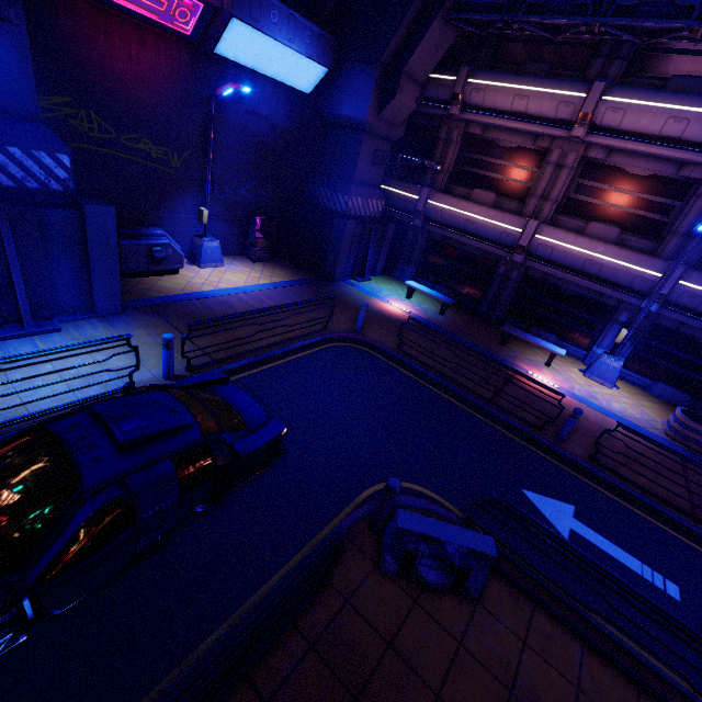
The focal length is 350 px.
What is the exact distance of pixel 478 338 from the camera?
14.6 meters

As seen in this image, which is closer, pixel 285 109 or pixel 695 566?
pixel 695 566

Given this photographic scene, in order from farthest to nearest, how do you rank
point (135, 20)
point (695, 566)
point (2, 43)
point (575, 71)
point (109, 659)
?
point (575, 71) → point (135, 20) → point (695, 566) → point (2, 43) → point (109, 659)

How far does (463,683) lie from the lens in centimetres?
427

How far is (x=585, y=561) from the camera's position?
4754mm

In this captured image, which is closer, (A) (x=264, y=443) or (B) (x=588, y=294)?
(A) (x=264, y=443)

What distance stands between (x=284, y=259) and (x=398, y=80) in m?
8.66

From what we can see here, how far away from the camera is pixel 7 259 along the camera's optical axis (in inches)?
281

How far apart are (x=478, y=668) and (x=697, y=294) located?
13.7 metres

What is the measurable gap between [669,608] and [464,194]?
15.7 m

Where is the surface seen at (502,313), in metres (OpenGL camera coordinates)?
(7.12, 1.77, -16.45)

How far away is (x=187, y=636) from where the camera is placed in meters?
4.17

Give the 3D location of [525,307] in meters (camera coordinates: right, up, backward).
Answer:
(8.10, 2.01, -16.25)

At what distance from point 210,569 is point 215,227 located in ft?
43.5

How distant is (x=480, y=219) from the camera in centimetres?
1530

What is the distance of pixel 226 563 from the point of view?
16.3 ft

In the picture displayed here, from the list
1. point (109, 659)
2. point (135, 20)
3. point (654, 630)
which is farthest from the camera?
point (135, 20)

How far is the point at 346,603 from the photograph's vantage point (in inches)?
186

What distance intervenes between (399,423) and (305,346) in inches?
148

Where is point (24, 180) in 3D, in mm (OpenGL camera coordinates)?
(-6787, 3548, -7301)

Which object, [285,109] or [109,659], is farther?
[285,109]

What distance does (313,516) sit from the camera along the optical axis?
5.93 meters

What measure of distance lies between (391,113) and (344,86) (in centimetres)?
209
